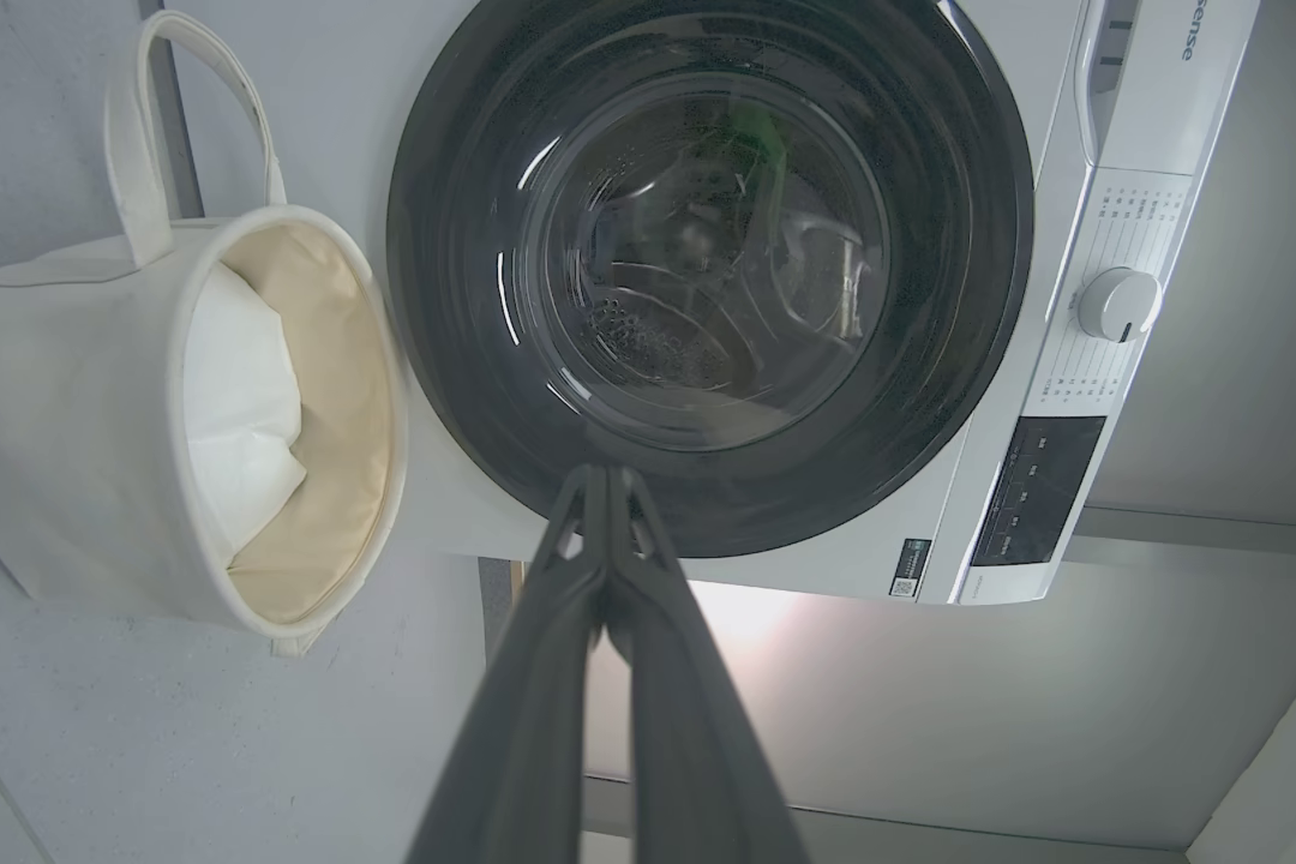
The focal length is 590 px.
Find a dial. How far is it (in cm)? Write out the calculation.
Pixel: (1119, 301)
Edge pixels: (1109, 340), (1127, 269)
Span in pixels = sqrt((1127 - 1109)^2 + (340 - 269)^2) = 73 px
Physical span ≈ 5.1 cm
Depth = focal length * physical span / span in pixels = 590 * 5.1 / 73 = 41.2 cm
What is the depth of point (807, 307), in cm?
48.8
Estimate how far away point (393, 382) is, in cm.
53.2
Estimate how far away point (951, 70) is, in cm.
36.7
